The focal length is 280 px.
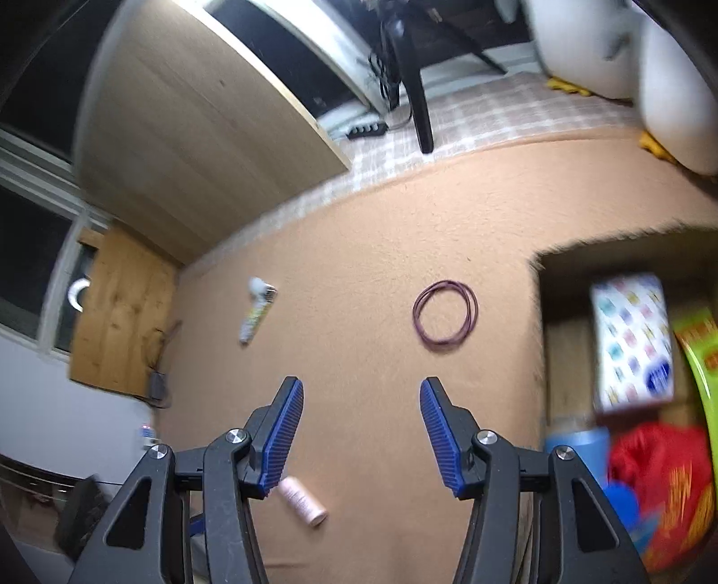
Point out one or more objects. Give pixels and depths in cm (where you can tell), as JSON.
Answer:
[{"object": "blue-capped bottle", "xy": [579, 442], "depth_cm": 10.4}, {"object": "small tube", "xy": [256, 312], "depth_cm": 36.2}, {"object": "box wall", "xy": [538, 341]}, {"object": "green packet", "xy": [700, 359]}, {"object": "patterned white packet", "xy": [630, 341]}, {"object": "red pouch", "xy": [664, 476]}]

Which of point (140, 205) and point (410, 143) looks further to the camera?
point (140, 205)

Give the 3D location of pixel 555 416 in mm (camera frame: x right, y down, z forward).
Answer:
(128, 69, 140)

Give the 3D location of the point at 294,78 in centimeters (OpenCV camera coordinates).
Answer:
(-11.2, -39.5, 33.7)

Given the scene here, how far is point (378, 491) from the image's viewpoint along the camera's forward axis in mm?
199

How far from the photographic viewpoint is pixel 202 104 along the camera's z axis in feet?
0.848

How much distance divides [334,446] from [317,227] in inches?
10.25

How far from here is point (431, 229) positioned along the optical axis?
0.801 ft

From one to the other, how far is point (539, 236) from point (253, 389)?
1.157ft

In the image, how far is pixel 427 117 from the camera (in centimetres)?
25.7

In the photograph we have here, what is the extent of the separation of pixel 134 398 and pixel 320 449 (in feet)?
2.113

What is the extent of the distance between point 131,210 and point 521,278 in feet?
2.478

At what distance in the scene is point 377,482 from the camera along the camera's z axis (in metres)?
0.202

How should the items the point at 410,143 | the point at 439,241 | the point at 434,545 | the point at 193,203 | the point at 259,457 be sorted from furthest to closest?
the point at 193,203 → the point at 410,143 → the point at 439,241 → the point at 434,545 → the point at 259,457

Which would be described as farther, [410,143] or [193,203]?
[193,203]

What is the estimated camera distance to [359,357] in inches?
9.86

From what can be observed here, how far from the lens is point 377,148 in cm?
33.2

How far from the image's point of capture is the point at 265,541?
0.244 metres
